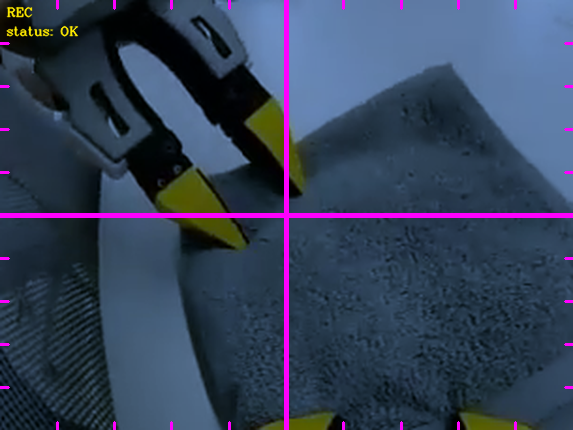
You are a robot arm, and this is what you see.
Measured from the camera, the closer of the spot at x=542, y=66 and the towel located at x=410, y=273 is the towel located at x=410, y=273.
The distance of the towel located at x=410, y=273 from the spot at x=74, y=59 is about 16.9 cm.
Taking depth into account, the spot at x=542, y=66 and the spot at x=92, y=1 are 36.3 cm apart.
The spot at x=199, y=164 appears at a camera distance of 27.3 cm.
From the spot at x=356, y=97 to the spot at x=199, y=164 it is 12.8 cm.
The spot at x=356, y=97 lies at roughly 29.7 cm from the camera.
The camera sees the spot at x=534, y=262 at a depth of 13.0 cm.
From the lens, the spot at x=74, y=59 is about 14.6 cm away.
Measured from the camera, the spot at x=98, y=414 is 15.6 cm away.
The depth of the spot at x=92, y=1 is 12.6 cm.
